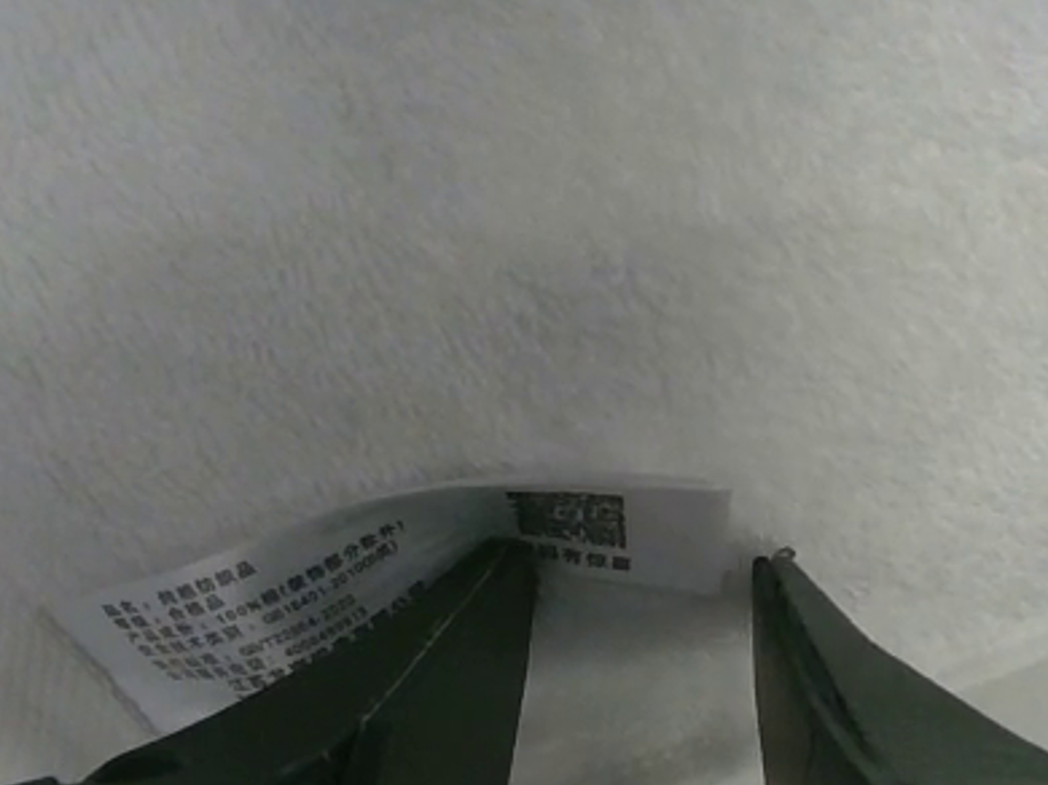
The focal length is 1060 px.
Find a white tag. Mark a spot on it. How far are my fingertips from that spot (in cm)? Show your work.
Where the fingertips would meet: at (636, 574), depth ≈ 14.9 cm
White tag: at (189, 641), depth ≈ 13.5 cm
Forward = object depth - fingertip depth = 13.5 - 14.9 = -1.4 cm
Right of the fingertips ≈ -5.7 cm
Down from the fingertips ≈ 0.7 cm
Distance = √(forward² + right² + down²) = √((-1.4)² + (-5.7)² + 0.7²) = 5.9 cm
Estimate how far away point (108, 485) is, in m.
0.124
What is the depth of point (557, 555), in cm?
14.3
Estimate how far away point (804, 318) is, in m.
0.134
